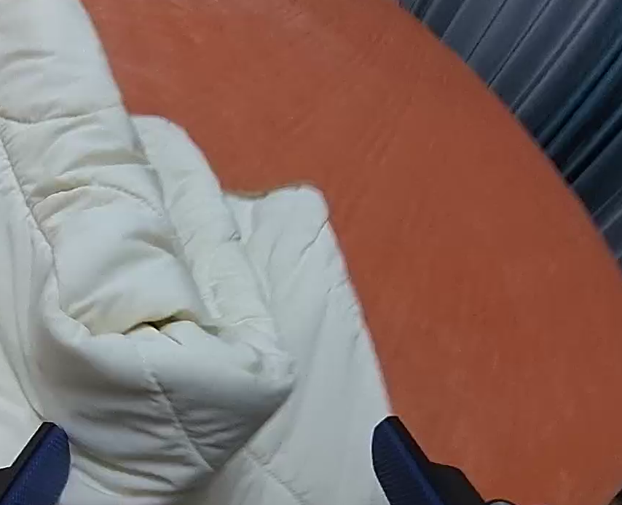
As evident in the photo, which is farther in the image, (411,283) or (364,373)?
(411,283)

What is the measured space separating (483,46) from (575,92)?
0.459m

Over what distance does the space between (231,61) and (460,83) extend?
60.8 centimetres

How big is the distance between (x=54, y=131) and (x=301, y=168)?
1.051 feet

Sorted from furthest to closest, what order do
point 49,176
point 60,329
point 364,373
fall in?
point 364,373
point 49,176
point 60,329

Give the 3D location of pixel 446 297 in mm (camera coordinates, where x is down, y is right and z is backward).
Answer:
(40, 130, -414)

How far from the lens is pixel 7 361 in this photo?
0.369ft

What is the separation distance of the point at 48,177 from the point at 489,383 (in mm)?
370

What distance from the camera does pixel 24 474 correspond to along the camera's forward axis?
0.074 meters

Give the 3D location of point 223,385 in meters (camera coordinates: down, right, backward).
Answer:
(0.033, -0.021, -0.106)

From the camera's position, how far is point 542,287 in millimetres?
524

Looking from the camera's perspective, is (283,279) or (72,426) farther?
(283,279)

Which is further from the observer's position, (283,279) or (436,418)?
(436,418)

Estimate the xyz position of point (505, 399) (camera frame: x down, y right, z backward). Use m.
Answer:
(0.124, 0.180, -0.362)

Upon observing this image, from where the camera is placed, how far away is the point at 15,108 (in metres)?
0.138

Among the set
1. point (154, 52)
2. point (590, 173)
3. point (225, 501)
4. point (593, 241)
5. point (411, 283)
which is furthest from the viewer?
point (590, 173)

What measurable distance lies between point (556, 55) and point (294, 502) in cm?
160.2

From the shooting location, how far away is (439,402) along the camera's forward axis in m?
0.328

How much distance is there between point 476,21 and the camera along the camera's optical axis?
5.062 ft

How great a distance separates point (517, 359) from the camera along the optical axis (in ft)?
1.333

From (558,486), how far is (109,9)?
30.76 inches

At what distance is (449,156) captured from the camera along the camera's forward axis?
0.625 meters

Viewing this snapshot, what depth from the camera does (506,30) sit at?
1434 mm
